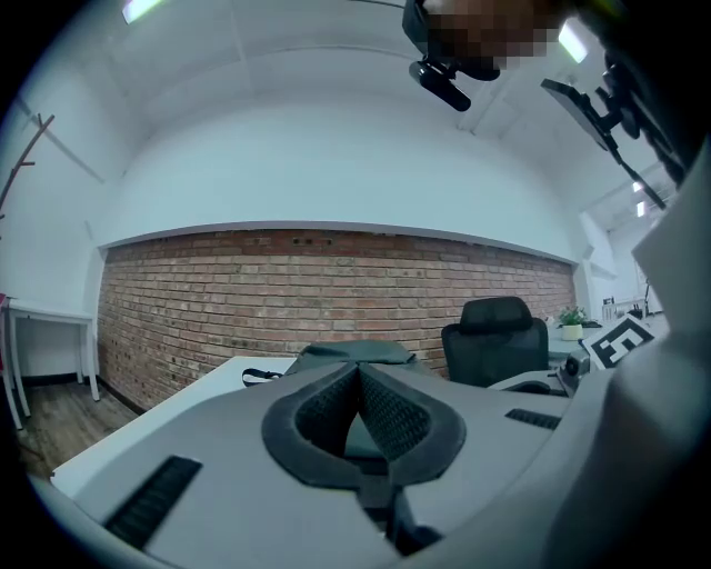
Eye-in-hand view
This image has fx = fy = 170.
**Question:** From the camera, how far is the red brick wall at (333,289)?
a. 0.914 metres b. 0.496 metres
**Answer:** a. 0.914 metres

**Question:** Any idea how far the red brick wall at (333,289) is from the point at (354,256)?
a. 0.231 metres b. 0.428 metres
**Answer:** a. 0.231 metres

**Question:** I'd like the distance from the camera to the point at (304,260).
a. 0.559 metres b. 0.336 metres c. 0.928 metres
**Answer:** c. 0.928 metres

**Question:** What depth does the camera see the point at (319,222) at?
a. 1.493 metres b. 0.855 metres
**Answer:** b. 0.855 metres

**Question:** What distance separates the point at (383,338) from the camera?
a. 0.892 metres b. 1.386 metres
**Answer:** a. 0.892 metres

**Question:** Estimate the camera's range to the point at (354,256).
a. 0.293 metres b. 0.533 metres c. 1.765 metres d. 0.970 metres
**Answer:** d. 0.970 metres

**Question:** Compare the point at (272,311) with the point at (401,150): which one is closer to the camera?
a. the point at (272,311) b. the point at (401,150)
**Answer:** a. the point at (272,311)

